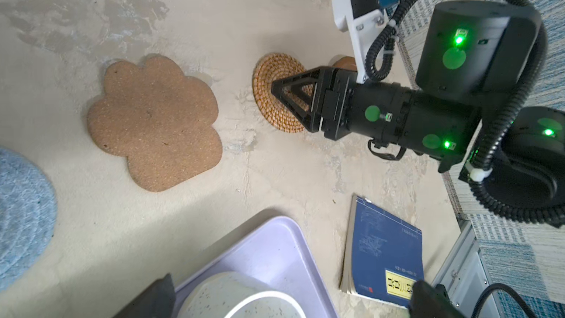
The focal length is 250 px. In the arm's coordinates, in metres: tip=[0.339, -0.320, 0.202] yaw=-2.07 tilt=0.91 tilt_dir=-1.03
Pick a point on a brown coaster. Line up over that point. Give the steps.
Brown coaster: at (153, 116)
Going straight down, the gripper lands at: (183, 256)
Offset right in the image ≈ -0.043 m
Offset up in the image ≈ 0.122 m
Image right, in the arm's axes = (cos(yaw), sin(yaw)) = (cos(-2.07), sin(-2.07)) = (-0.479, -0.878)
Image up, in the arm's axes = (-sin(yaw), cos(yaw)) = (0.878, -0.479)
Move = offset right × image right + offset up × image up = -0.043 × (-0.479, -0.878) + 0.122 × (0.878, -0.479) = (0.128, -0.021) m
Target = tip + move = (0.339, -0.320) + (0.128, -0.021) = (0.467, -0.341) m
Length of the move = √(0.128² + (-0.021)²) = 0.130 m
Lined up to begin with (within 0.02 m)? 0.130 ≥ 0.02, so no
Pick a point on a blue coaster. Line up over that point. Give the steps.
Blue coaster: at (3, 202)
Going straight down, the gripper lands at: (183, 256)
Offset right in the image ≈ -0.127 m
Offset up in the image ≈ 0.040 m
Image right, in the arm's axes = (cos(yaw), sin(yaw)) = (cos(-2.07), sin(-2.07)) = (-0.479, -0.878)
Image up, in the arm's axes = (-sin(yaw), cos(yaw)) = (0.878, -0.479)
Move = offset right × image right + offset up × image up = -0.127 × (-0.479, -0.878) + 0.040 × (0.878, -0.479) = (0.096, 0.092) m
Target = tip + move = (0.339, -0.320) + (0.096, 0.092) = (0.435, -0.228) m
Length of the move = √(0.096² + 0.092²) = 0.133 m
Lined up to begin with (within 0.02 m)? 0.133 ≥ 0.02, so no
